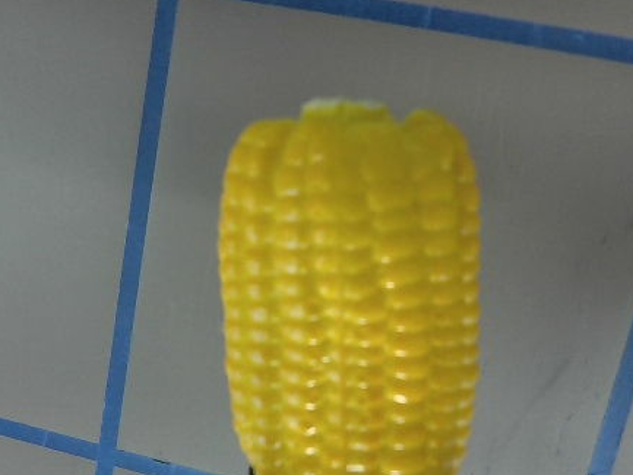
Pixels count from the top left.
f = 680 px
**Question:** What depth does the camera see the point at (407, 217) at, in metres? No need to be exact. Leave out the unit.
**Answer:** 0.12

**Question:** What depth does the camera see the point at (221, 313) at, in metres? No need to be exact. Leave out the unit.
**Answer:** 0.33

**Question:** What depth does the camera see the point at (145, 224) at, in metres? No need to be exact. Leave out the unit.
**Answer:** 0.33

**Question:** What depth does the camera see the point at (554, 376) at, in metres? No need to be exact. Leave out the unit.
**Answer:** 0.31

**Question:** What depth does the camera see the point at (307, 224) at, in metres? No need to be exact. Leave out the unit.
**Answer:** 0.12

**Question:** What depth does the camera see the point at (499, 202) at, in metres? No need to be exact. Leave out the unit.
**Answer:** 0.30

